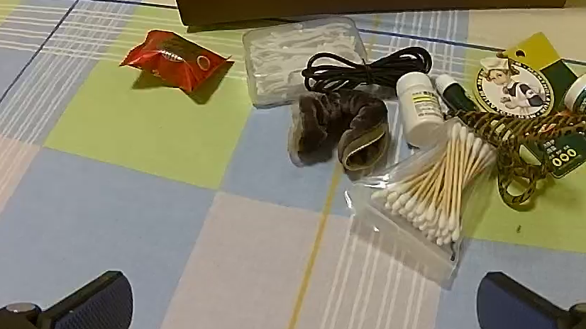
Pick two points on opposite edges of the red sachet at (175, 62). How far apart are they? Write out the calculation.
True size ≈ 3.5 cm
Edge pixels: (167, 82), (186, 39)
Size in pixels = sqrt((186 - 167)^2 + (82 - 39)^2) = 47 px
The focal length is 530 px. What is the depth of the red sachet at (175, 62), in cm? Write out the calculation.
Distance = focal length * true size / size in pixels = 530 * 3.5 / 47 = 39.5 cm
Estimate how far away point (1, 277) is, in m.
0.293
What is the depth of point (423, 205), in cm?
29.0
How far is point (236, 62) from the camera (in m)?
0.401
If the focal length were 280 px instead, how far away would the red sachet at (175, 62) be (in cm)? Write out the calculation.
Distance = focal length * true size / size in pixels = 280 * 3.5 / 47 = 20.9 cm
